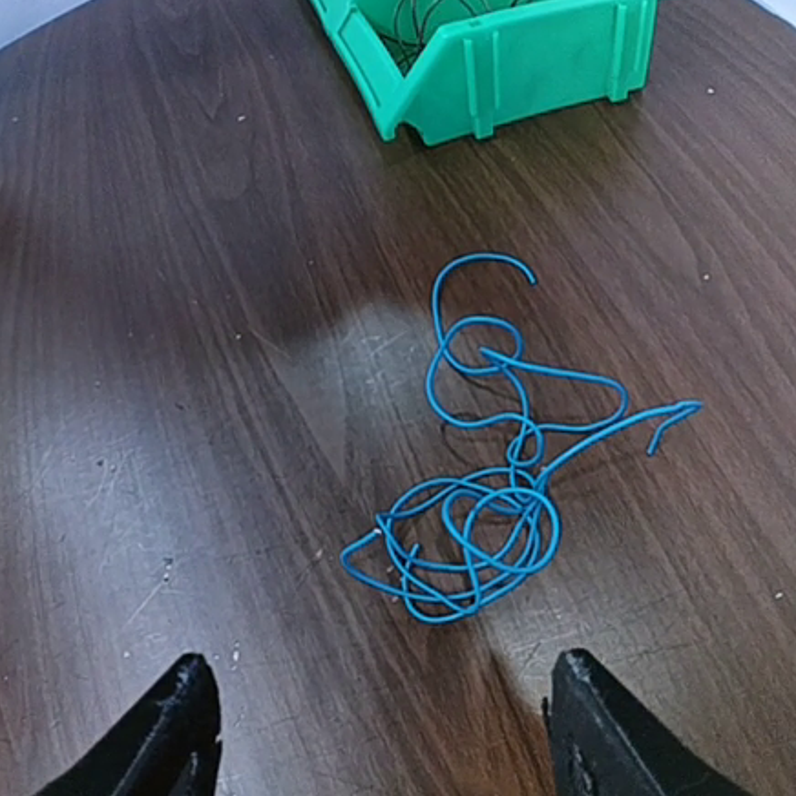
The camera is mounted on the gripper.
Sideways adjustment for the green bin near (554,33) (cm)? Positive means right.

8.9

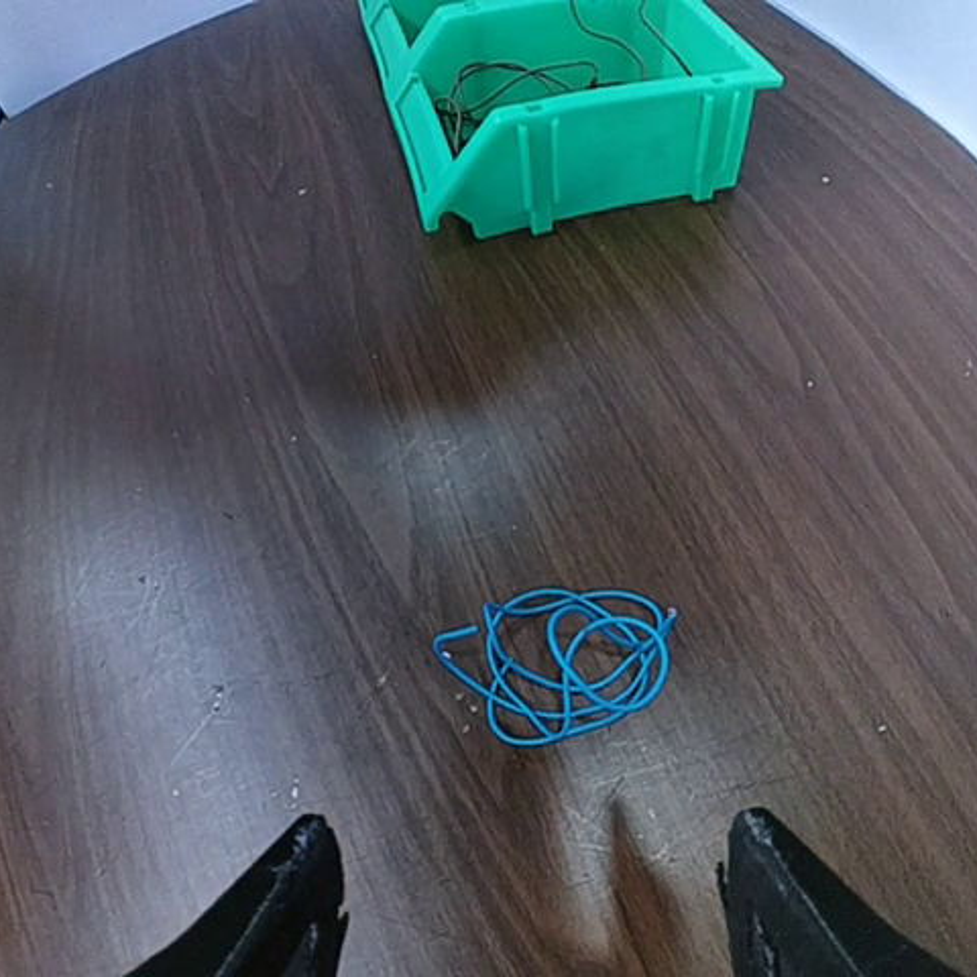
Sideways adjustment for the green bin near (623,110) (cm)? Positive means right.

4.2

